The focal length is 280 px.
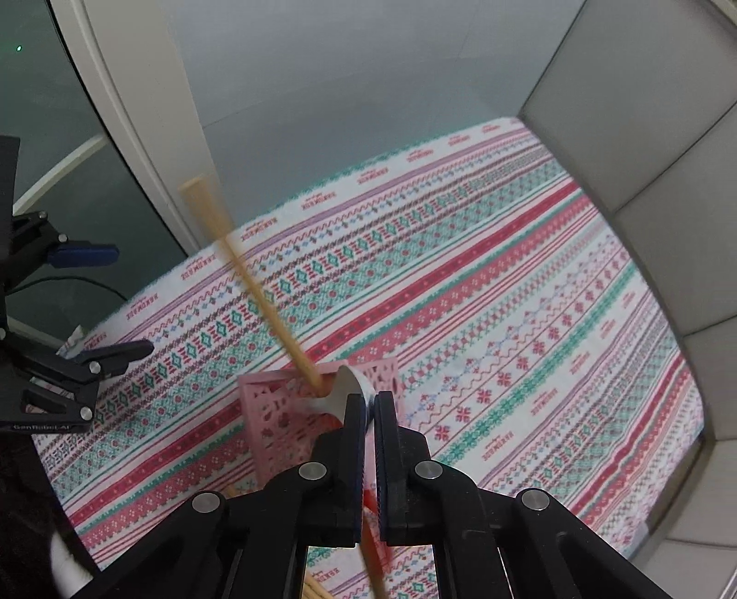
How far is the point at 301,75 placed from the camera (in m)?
0.326

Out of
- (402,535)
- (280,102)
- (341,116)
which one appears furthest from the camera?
(341,116)

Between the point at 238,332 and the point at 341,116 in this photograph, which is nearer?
the point at 238,332

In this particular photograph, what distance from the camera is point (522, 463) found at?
0.225 meters

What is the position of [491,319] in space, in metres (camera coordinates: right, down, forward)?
(0.108, 0.013, 0.263)

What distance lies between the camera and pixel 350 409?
10.5 cm

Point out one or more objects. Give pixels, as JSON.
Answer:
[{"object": "pale wooden chopstick", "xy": [258, 286]}, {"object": "pink lattice holder", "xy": [272, 415]}, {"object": "white spoon", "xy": [343, 392]}]

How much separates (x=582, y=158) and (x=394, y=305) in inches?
29.87

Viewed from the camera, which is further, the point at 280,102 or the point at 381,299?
the point at 280,102

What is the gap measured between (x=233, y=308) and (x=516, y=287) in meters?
0.254

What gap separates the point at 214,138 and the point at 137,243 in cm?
17.2

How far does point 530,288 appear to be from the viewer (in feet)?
0.916

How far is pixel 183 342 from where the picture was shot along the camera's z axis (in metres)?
0.215

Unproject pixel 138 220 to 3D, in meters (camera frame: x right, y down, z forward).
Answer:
(-0.282, -0.102, 0.295)

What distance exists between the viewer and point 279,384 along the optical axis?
182 millimetres

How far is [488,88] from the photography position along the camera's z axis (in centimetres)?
53.3

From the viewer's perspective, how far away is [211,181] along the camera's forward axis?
294mm

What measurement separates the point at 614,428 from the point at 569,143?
0.729m
